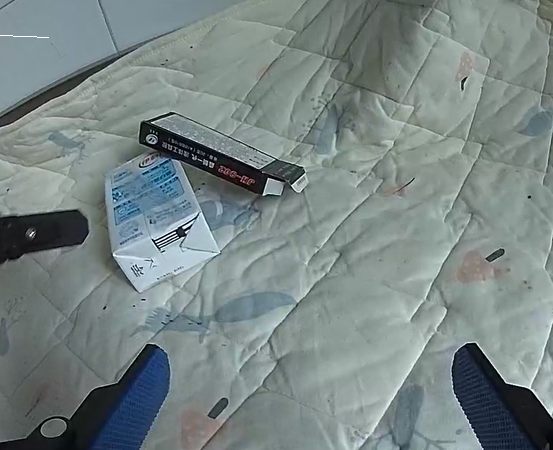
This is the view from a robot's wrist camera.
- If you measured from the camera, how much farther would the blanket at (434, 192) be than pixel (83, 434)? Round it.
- 19cm, approximately.
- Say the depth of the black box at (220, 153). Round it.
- Estimated at 27cm.
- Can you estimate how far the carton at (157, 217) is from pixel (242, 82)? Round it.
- Roughly 17cm.
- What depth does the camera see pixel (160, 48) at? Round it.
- Somewhere near 32cm.
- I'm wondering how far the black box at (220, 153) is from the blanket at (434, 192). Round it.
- Roughly 15cm.
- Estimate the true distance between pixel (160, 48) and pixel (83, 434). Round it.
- Around 33cm.
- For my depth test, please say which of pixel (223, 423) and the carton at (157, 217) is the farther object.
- The carton at (157, 217), I'd say.
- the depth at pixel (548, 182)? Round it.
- Somewhere near 23cm.
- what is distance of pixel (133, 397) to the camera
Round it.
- That's 9cm.
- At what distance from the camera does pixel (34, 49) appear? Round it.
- Approximately 31cm.
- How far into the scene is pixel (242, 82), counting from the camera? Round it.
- About 35cm.
